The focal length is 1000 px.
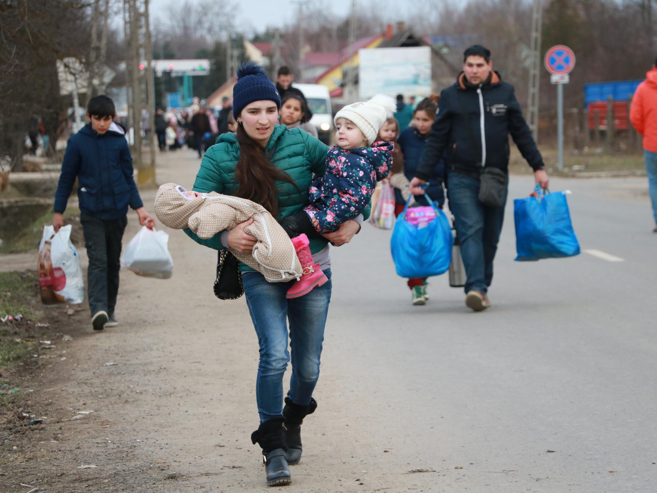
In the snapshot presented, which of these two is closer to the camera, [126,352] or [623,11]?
[126,352]

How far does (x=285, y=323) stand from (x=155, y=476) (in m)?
0.90

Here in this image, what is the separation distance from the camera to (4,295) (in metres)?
9.24

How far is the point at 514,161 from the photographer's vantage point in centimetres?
3081

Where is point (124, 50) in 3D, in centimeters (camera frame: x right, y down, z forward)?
(-528, -508, 2594)

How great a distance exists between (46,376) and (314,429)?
2247mm

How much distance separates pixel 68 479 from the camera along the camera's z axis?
14.6 feet

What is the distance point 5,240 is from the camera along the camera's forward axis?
686 inches

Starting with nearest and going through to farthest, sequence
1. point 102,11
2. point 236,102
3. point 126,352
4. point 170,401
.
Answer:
point 236,102
point 170,401
point 126,352
point 102,11

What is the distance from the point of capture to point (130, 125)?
30096mm

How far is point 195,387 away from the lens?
6.12 m

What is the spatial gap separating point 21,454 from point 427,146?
4414 mm

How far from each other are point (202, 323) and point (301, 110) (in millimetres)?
2373

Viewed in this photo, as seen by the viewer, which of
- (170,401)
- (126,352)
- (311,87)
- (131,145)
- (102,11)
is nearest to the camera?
(170,401)

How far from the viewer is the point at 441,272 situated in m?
8.09

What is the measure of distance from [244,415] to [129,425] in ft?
2.02

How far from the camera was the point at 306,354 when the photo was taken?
14.5 ft

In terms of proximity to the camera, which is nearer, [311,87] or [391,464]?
[391,464]

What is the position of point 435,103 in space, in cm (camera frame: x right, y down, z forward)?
(98, -131, 917)

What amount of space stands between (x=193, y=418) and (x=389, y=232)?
30.5 feet

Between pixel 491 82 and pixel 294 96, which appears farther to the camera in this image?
pixel 294 96

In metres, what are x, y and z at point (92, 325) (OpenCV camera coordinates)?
(-1.91, 0.64, 8.10)

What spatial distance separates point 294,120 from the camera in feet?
30.5
